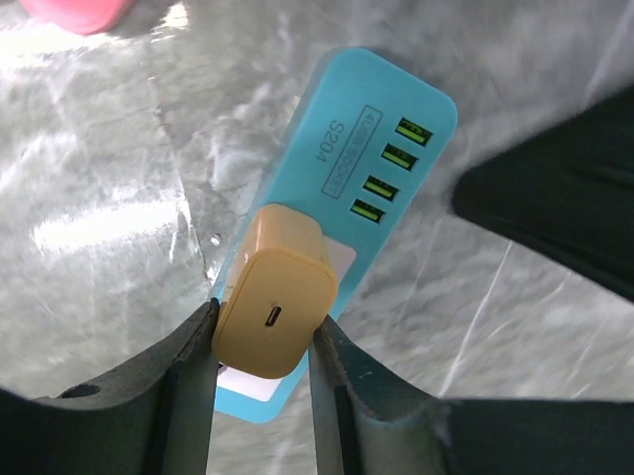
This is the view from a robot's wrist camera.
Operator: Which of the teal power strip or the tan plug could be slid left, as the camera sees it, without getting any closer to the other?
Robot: the tan plug
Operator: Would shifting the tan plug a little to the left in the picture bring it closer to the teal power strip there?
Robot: no
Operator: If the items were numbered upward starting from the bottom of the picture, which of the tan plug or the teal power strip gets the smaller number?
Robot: the tan plug
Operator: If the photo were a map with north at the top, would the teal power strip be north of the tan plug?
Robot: yes
